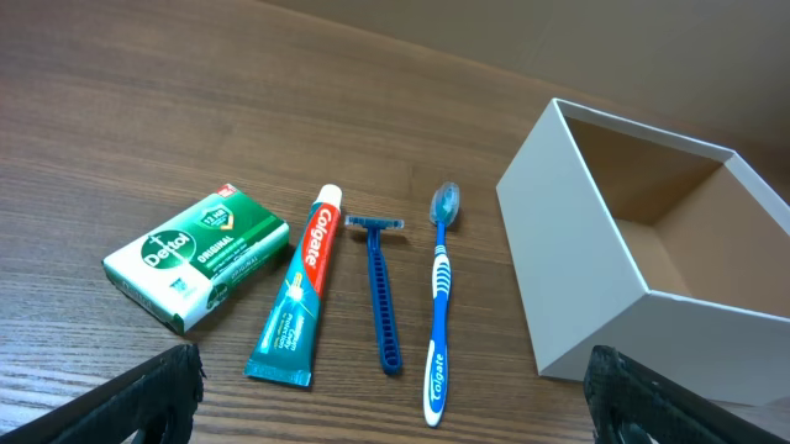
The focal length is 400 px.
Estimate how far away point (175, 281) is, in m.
0.210
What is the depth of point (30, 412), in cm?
17.8
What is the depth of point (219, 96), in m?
0.369
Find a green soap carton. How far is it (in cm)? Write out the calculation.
Location: (177, 270)
Edge pixels: (137, 301), (257, 204)
Size in pixels = √((257 − 137)² + (301 − 204)²) = 154 px
Physical size ≈ 8.6 cm
Distance from the camera = focal length × physical size / size in pixels = 400 × 8.6 / 154 = 22.3 cm
